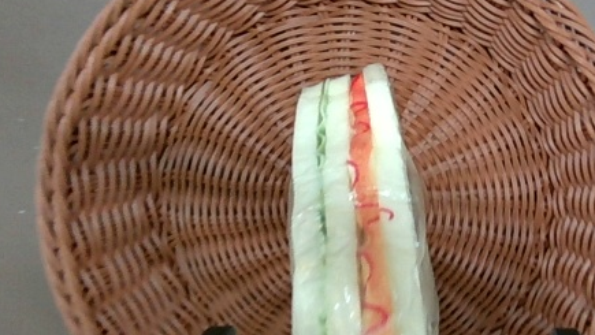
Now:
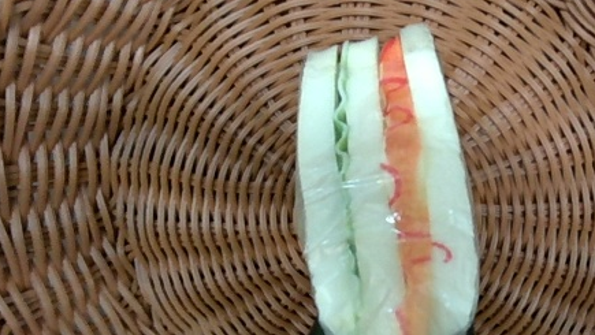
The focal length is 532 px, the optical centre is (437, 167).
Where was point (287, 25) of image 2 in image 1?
[290, 66]
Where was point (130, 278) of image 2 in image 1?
[172, 261]
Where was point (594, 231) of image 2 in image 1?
[522, 209]
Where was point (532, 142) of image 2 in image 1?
[471, 144]
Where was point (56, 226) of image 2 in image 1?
[121, 220]
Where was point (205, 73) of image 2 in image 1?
[230, 102]
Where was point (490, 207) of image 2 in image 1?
[443, 192]
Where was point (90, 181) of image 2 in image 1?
[143, 186]
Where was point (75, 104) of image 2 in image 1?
[135, 129]
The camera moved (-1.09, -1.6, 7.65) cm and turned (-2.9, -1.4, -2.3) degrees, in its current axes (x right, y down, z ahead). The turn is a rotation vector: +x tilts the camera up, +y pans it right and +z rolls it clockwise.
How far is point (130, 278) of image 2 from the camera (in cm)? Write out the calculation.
Match in image 1: (172, 261)
Lens distortion: small
With the camera's turn undone = (172, 261) rotated by (2.9, 1.4, 2.3) degrees = (187, 222)
Disparity in x = 187 − 130 = 57 px
Pixels from centre = 187 − 437 = -250 px
Depth = (focal length × move right − pixels from centre × move ahead) / disparity = (532 × (-1.09) − (-250) × 7.65) / 57 = (-579.88 − (-1912.5)) / 57 = 1332.62 / 57 = 23.4 cm
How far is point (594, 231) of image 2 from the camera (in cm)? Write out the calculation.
Match in image 1: (522, 209)
Lens distortion: small
With the camera's turn undone = (522, 209) rotated by (2.9, 1.4, 2.3) degrees = (534, 186)
Disparity in x = 534 − 594 = -60 px
Pixels from centre = 534 − 437 = 97 px
Depth = (focal length × move right − pixels from centre × move ahead) / disparity = (532 × (-1.09) − 97 × 7.65) / (-60) = (-579.88 − 742.05) / (-60) = -1321.93 / (-60) = 22.0 cm
